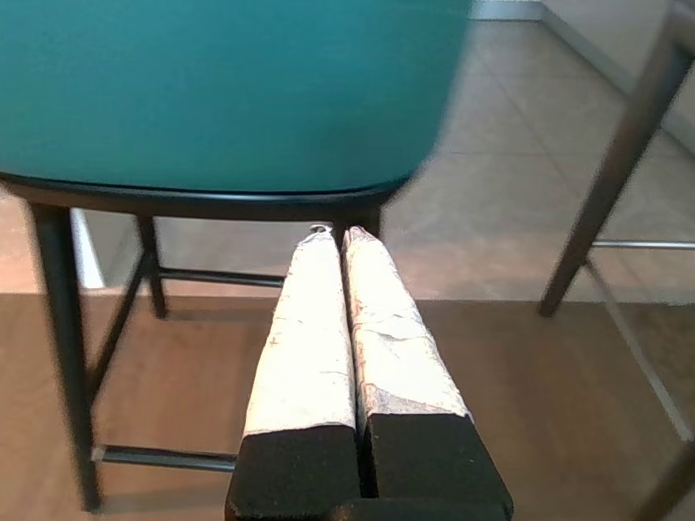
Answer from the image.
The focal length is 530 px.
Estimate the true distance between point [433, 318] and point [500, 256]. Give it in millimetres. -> In the real scene, point [433, 318] and point [500, 256] are separated by 253 millimetres, point to point.
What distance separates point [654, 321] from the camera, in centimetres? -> The estimated depth of point [654, 321] from the camera is 106 centimetres.
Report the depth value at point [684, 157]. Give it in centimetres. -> Measured from the camera, point [684, 157] is 153 centimetres away.
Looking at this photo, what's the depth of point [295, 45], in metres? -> Along the camera's viewing axis, point [295, 45] is 0.28 metres out.
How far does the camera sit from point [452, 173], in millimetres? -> The camera is separated from point [452, 173] by 1433 millimetres.
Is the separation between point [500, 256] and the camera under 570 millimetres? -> no
